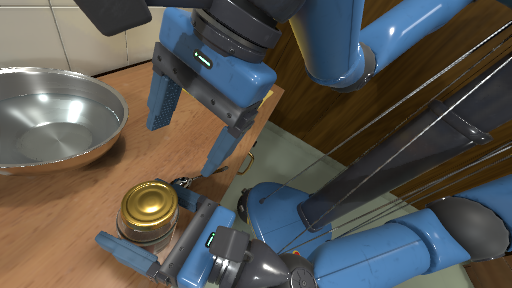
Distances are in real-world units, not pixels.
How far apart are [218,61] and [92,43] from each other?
463 mm

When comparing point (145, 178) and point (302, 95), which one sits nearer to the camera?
point (145, 178)

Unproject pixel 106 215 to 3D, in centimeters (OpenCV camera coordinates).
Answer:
(-23.0, 11.0, 27.7)

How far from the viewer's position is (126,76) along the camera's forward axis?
490 millimetres

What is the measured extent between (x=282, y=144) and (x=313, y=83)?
0.67 metres

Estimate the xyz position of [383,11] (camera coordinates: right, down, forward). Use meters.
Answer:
(0.825, -0.857, 1.166)

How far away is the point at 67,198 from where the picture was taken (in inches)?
10.69

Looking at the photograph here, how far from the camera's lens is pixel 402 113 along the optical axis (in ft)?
4.82

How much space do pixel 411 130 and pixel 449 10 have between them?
0.36 metres

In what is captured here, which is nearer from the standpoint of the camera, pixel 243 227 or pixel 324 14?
pixel 324 14

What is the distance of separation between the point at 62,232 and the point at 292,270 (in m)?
0.31

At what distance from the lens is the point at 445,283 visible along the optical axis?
1546 mm

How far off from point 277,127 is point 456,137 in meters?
1.45

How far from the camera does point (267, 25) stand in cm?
12.1

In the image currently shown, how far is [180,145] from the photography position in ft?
1.36

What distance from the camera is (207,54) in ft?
0.44

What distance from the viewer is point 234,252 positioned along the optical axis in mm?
155

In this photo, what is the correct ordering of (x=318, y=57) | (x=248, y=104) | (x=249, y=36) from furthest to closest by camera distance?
(x=318, y=57), (x=248, y=104), (x=249, y=36)

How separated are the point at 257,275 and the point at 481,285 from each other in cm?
268.6

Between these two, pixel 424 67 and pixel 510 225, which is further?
pixel 424 67

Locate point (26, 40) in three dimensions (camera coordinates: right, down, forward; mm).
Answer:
(-393, -177, 309)

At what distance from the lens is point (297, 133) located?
1.90 metres

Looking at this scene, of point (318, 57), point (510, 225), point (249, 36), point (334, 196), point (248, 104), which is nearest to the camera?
point (249, 36)
